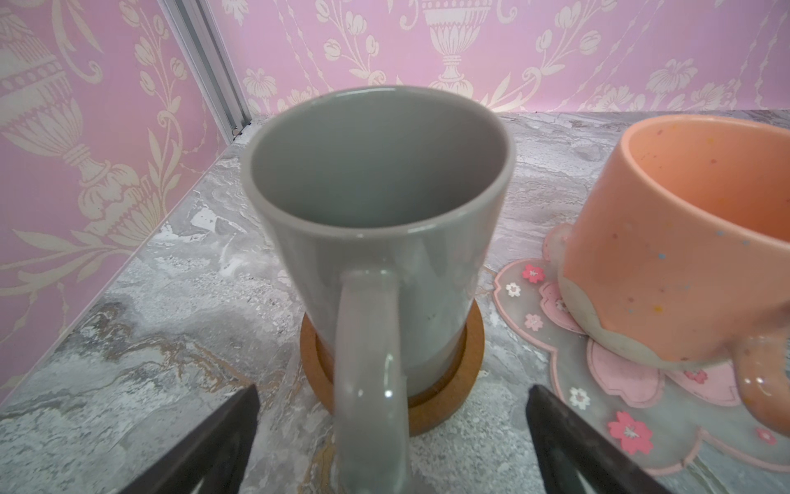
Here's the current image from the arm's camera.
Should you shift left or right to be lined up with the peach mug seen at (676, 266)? Hmm, right.
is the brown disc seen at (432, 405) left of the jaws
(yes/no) No.
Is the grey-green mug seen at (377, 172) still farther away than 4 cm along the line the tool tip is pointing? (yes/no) Yes.
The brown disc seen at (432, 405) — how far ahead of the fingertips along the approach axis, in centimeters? Around 2.6 cm forward.
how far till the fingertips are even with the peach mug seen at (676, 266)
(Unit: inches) Approx. 1.1 in.
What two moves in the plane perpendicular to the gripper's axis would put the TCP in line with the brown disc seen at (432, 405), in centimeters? The gripper should go 2.0 cm right and 4.1 cm down.
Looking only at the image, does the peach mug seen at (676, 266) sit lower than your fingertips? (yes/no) No.
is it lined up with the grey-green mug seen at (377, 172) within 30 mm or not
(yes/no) No.
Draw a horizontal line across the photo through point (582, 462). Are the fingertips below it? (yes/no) No.
